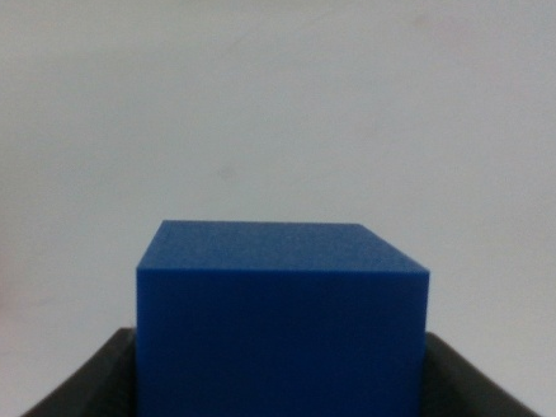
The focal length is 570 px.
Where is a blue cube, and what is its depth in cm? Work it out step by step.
Position in the image: (281, 329)
Edge pixels: (137, 334), (423, 334)
Span in pixels = 423 - 137 = 286 px
True span ≈ 5.2 cm
Depth = focal length * true span / span in pixels = 570 * 5.2 / 286 = 10.4 cm
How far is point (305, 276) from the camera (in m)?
0.102
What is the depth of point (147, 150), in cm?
30.4
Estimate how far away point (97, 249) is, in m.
0.303
